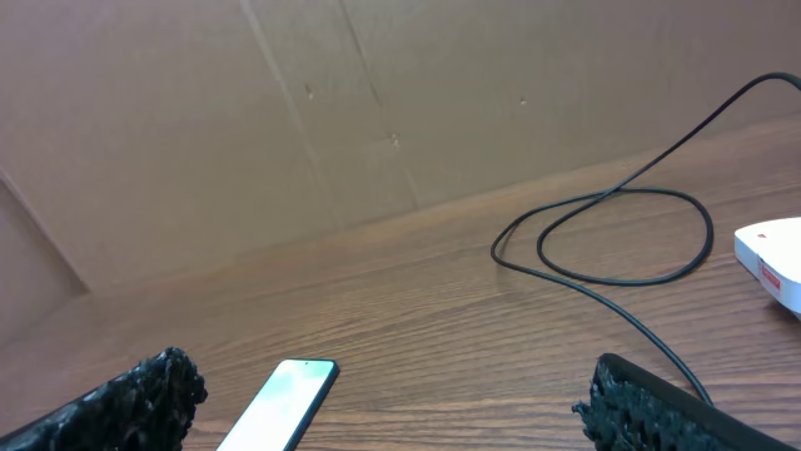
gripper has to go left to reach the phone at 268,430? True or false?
True.
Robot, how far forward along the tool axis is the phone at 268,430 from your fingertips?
167 mm.
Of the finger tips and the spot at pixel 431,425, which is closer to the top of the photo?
The finger tips.
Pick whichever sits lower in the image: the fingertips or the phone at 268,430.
The phone at 268,430.
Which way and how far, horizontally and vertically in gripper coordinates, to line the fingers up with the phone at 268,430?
Left: 110 mm, down: 231 mm.
